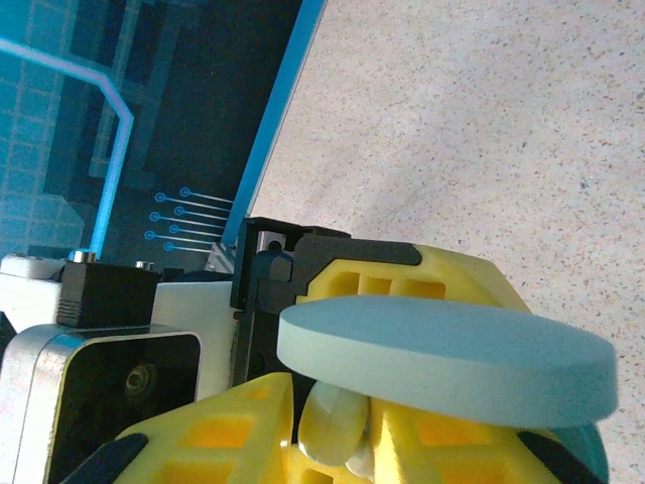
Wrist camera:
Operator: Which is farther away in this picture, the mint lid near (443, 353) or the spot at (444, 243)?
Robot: spot at (444, 243)
